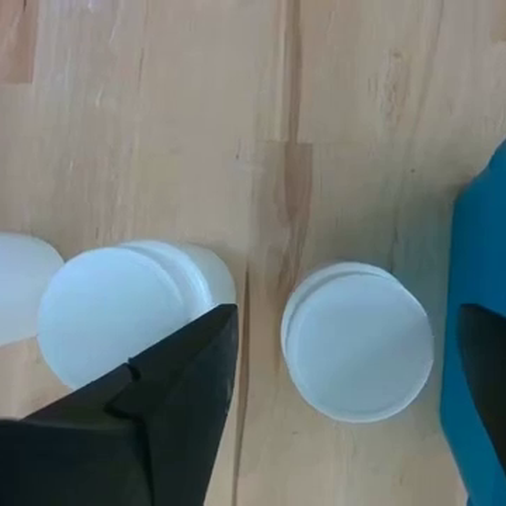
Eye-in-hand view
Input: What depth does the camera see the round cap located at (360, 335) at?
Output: Around 4.4 inches
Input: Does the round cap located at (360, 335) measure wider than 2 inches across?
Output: No
